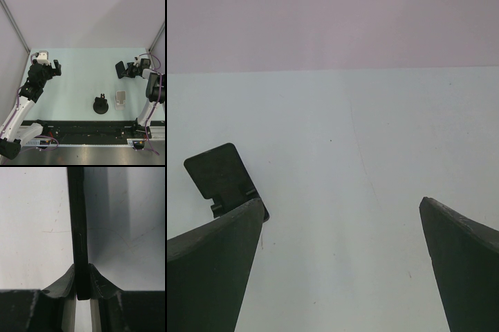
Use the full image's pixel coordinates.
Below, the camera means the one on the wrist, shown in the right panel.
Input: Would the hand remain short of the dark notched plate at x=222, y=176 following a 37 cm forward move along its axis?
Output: no
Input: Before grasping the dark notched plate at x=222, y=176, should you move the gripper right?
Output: no
